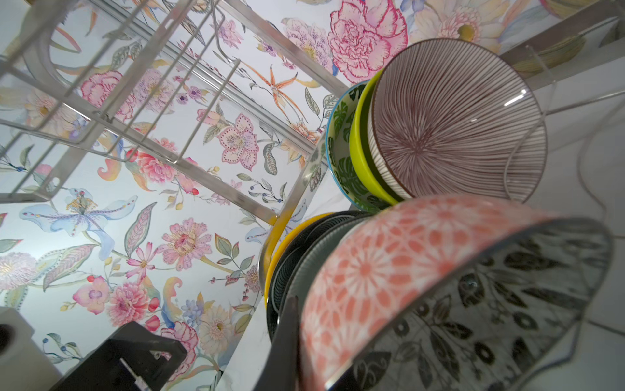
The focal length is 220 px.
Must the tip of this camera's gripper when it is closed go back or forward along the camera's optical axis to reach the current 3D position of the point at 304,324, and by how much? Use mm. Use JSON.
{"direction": "back", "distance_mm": 26}

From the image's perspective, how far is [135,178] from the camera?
66.6 centimetres

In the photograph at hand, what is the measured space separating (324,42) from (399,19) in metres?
0.137

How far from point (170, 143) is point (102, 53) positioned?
11.91 inches

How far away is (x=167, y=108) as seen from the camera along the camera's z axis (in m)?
0.698

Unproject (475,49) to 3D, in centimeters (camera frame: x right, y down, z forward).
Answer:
(11.8, -8.7, 15.0)

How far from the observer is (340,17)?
0.334m

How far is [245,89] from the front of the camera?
27.36 inches

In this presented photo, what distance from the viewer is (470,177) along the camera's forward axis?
15.9 cm

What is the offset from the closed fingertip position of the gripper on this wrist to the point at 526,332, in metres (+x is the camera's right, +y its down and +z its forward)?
(0.100, 0.011, 0.003)

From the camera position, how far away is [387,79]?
0.474 feet

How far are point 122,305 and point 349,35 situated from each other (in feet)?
2.857

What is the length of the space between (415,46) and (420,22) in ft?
0.616

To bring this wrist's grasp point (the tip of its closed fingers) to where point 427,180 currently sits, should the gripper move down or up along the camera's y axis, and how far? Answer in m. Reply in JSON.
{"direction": "up", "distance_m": 0.054}

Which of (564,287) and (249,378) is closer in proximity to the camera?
(564,287)

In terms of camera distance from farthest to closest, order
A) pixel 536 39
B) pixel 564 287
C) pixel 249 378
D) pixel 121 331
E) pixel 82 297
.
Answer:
pixel 82 297
pixel 249 378
pixel 121 331
pixel 536 39
pixel 564 287

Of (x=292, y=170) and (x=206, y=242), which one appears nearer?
(x=206, y=242)

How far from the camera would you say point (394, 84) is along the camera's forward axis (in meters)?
0.150

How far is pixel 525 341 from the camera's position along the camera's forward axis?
0.098 meters

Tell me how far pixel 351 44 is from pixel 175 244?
2.297ft

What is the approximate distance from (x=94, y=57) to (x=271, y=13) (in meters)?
0.631

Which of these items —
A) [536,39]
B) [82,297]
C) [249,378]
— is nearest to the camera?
[536,39]

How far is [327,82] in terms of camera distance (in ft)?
0.814

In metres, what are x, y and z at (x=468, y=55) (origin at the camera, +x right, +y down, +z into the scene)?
(0.115, -0.084, 0.152)

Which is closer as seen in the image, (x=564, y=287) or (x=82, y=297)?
(x=564, y=287)

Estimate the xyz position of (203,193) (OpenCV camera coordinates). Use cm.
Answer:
(-33.0, 2.6, 71.5)

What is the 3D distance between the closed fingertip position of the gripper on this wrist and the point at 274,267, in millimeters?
69
